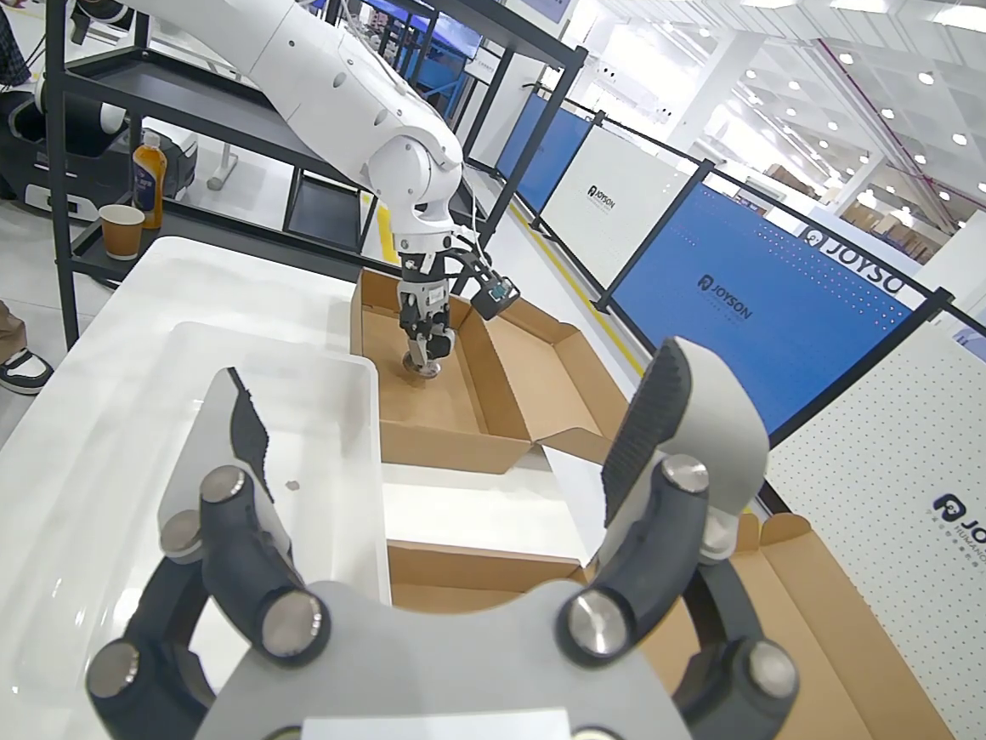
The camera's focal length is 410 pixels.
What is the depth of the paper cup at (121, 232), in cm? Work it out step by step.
Real span ≈ 9.9 cm
Edges: (121, 205), (121, 259)
Apparent span = 259 − 205 = 54 px
Depth = focal length × real span ÷ apparent span = 410 × 9.9 ÷ 54 = 75.2 cm
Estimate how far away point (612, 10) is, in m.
5.017
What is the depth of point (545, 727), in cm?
4.6
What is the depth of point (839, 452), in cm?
153.5
